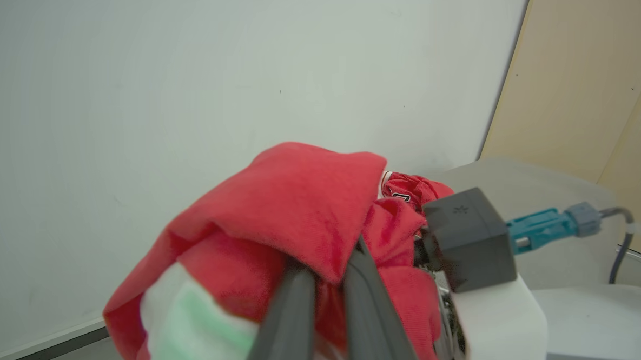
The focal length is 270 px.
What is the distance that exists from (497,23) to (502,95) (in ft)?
1.205

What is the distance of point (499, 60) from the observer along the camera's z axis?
143.8 centimetres

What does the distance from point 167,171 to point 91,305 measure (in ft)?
1.233

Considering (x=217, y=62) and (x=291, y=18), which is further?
(x=291, y=18)

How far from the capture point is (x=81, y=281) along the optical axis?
1.875 feet

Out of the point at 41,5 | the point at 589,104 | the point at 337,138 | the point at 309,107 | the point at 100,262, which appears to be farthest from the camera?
the point at 589,104

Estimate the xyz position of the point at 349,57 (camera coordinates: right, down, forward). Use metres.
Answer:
(0.088, -0.379, 0.827)

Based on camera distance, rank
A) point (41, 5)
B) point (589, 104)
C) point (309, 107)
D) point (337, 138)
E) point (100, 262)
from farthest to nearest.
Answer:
point (589, 104) → point (337, 138) → point (309, 107) → point (100, 262) → point (41, 5)

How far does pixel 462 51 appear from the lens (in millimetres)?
1196

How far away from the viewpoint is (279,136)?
77.1cm

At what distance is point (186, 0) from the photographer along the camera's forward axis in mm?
532

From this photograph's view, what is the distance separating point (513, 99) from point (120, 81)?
1.696 m

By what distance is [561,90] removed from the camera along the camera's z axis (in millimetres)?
1225

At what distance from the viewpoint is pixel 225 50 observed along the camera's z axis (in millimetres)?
609

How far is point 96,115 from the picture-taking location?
50.2 cm

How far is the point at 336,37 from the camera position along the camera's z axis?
777 millimetres

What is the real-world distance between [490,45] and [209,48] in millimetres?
1385

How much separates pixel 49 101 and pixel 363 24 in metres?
0.786

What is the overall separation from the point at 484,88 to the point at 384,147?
2.697 feet

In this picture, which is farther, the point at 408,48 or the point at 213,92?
the point at 408,48

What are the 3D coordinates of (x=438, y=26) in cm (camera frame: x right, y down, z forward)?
(46.1, -59.8, 103.6)

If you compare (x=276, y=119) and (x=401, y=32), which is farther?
(x=401, y=32)

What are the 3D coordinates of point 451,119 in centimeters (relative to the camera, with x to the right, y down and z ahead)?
(67.1, -30.8, 135.2)
